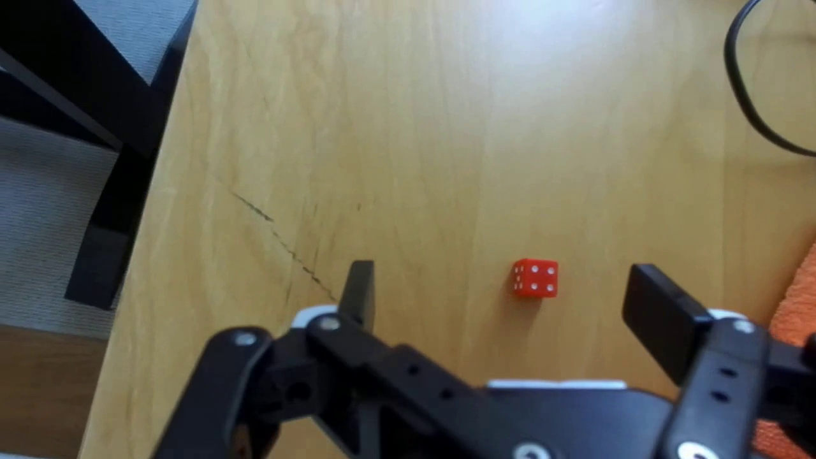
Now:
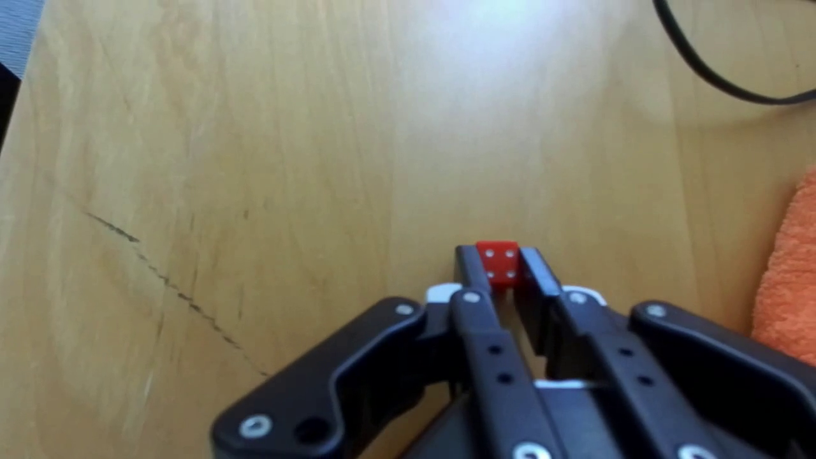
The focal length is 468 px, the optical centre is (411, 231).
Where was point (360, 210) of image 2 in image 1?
[451, 213]
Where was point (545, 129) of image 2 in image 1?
[611, 157]
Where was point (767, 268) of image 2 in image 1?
[785, 297]
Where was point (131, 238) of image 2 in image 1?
[267, 218]
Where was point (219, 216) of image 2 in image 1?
[337, 206]
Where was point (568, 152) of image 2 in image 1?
[629, 180]
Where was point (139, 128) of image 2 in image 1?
[275, 124]
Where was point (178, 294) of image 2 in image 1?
[303, 268]
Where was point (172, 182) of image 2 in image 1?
[300, 174]
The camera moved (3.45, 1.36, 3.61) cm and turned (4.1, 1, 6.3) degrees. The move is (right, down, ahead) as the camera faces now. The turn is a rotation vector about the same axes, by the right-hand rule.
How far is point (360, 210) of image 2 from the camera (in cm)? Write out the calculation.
In image 1: (451, 213)
Lens distortion: small
With the camera's turn undone = (451, 213) rotated by (-4.1, -1, -6.3) degrees = (442, 243)
Shift in x = 442 - 360 = 82 px
Pixels from centre = 442 - 411 = 31 px
Depth = (focal length * move right - pixels from centre * move ahead) / shift = (468 * 3.45 - 31 * 3.61) / 82 = (1614.6 - 111.91) / 82 = 1502.69 / 82 = 18.3 cm
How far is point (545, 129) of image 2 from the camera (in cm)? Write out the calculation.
In image 1: (611, 157)
Lens distortion: small
With the camera's turn undone = (611, 157) rotated by (-4.1, -1, -6.3) degrees = (592, 171)
Shift in x = 592 - 545 = 47 px
Pixels from centre = 592 - 411 = 181 px
Depth = (focal length * move right - pixels from centre * move ahead) / shift = (468 * 3.45 - 181 * 3.61) / 47 = (1614.6 - 653.41) / 47 = 961.19 / 47 = 20.5 cm
